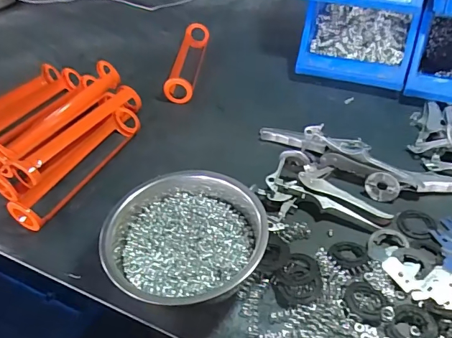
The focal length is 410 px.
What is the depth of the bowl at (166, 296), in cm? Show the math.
Edges: (98, 238), (268, 237)
Real size ≈ 20.9 cm
Size in the image = √((268 − 98)² + (238 − 237)²) = 170 px
Distance = focal length × real size / size in the image = 410 × 20.9 / 170 = 50.4 cm
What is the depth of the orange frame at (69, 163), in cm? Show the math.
Edges: (17, 221), (132, 111)
Real size ≈ 25.1 cm
Size in the image = √((132 − 17)² + (221 − 111)²) = 159 px
Distance = focal length × real size / size in the image = 410 × 25.1 / 159 = 64.7 cm
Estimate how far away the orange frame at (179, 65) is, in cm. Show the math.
Edges: (200, 23), (173, 103)
Real size ≈ 17.7 cm
Size in the image = √((200 − 173)² + (103 − 23)²) = 84 px
Distance = focal length × real size / size in the image = 410 × 17.7 / 84 = 86.4 cm
